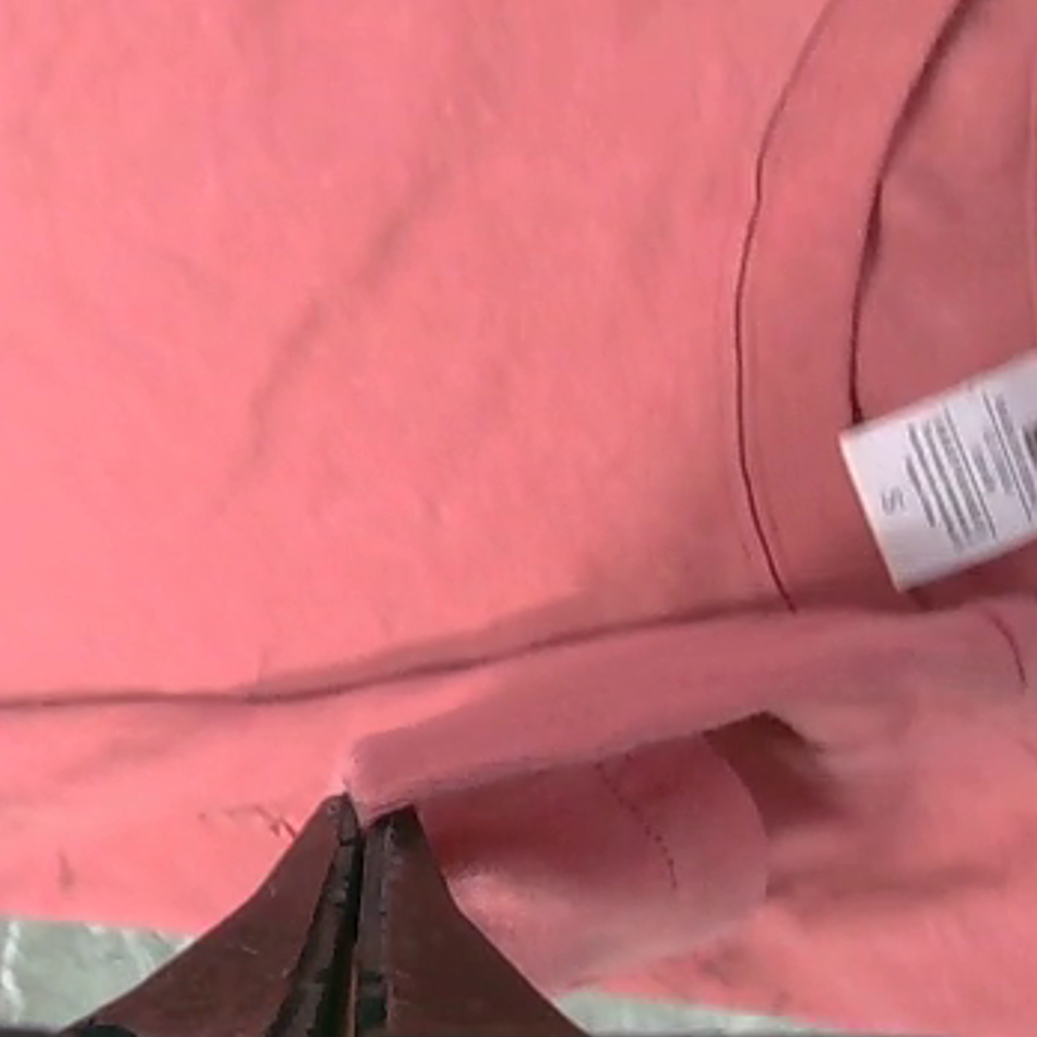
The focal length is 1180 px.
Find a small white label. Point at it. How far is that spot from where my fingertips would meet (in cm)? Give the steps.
Where the fingertips would meet: pixel (369, 822), depth: about 14.9 cm
Small white label: pixel (961, 475), depth: about 18.1 cm
Ahead = object depth - fingertip depth = 18.1 - 14.9 = 3.2 cm
Right of the fingertips: about 9.1 cm
Down from the fingertips: about -5.0 cm
Distance = sqrt(ahead^2 + right^2 + down^2) = sqrt(3.2^2 + 9.1^2 + (-5.0)^2) = 10.9 cm
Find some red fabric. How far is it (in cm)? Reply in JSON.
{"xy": [165, 406], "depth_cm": 30.4}
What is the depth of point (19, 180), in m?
0.306
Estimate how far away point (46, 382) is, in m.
0.330
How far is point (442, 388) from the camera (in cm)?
25.1
